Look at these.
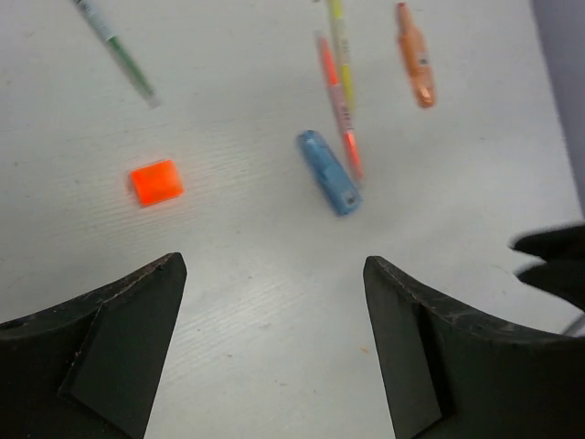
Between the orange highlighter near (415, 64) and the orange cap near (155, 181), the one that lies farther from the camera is the orange highlighter.
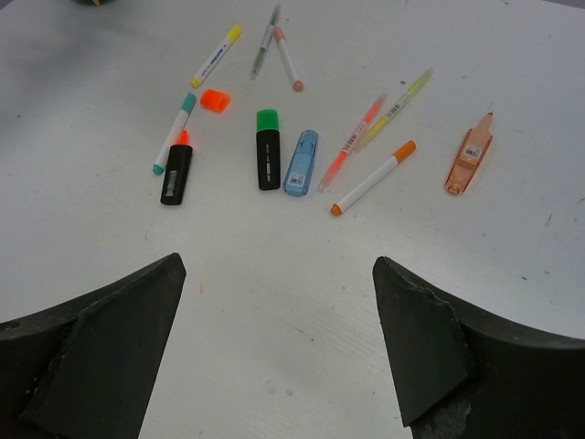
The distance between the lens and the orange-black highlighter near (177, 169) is 41.1 centimetres.
